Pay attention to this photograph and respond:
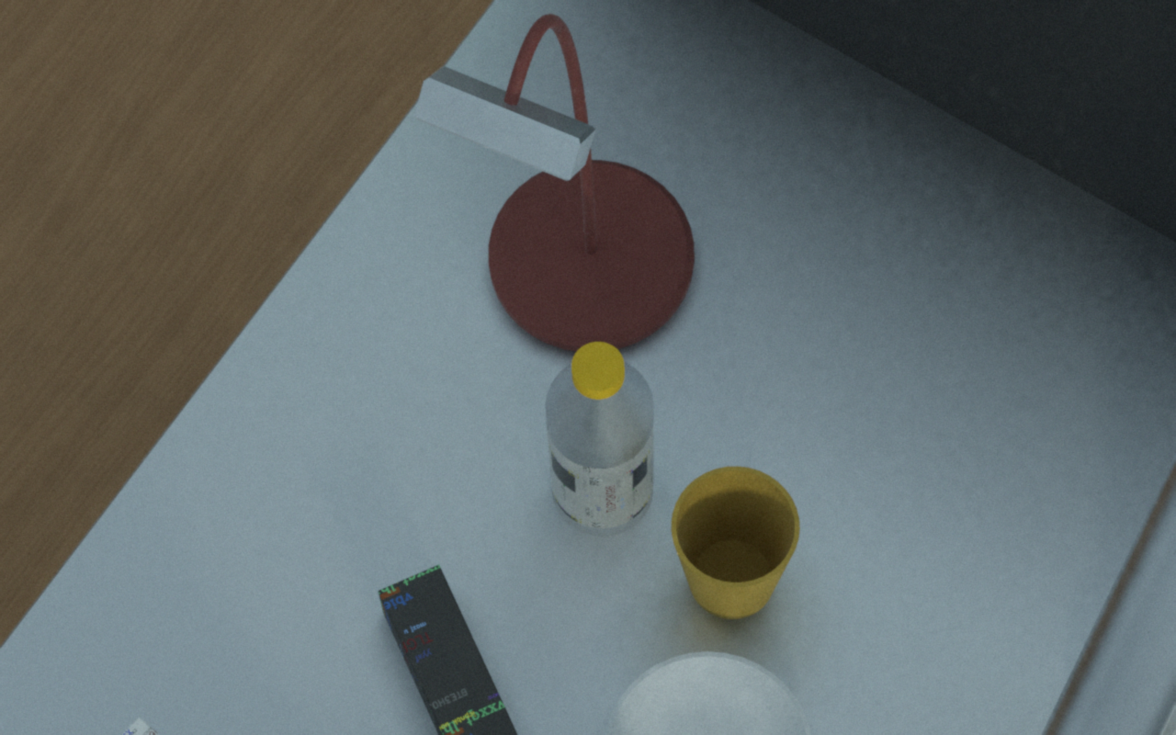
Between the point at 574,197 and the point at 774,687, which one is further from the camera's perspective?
the point at 574,197

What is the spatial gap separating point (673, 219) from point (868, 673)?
318 millimetres

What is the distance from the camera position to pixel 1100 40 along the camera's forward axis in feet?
6.28

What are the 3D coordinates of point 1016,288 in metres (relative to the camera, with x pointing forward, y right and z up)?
(2.055, 0.271, 0.050)

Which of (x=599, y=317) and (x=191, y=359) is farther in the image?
(x=191, y=359)

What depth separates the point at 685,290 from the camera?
2044 mm

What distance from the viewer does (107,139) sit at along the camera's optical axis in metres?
2.84

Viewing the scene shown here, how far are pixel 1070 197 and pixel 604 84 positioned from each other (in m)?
0.31

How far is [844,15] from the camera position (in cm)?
207.7

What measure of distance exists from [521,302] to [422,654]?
246 mm

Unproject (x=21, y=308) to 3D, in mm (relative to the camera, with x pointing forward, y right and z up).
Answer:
(2776, -484, 51)

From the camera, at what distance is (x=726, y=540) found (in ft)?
6.53

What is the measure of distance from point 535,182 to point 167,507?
311 mm

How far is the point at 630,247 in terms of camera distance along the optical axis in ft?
6.73

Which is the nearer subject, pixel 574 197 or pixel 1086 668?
pixel 1086 668

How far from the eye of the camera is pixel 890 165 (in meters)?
2.09

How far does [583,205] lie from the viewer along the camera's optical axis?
1985 millimetres

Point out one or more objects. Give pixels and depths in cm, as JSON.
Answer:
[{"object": "bottle", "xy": [601, 442], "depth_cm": 186.3}]
